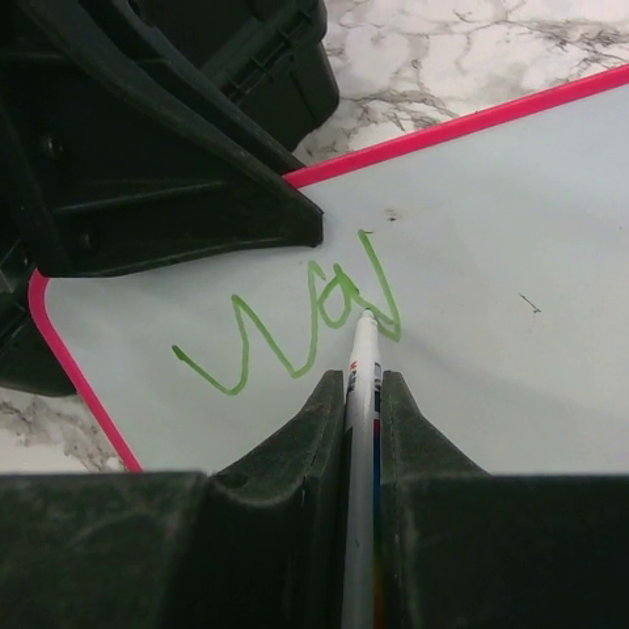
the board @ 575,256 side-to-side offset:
right: 7 cm
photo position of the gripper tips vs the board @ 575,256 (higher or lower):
lower
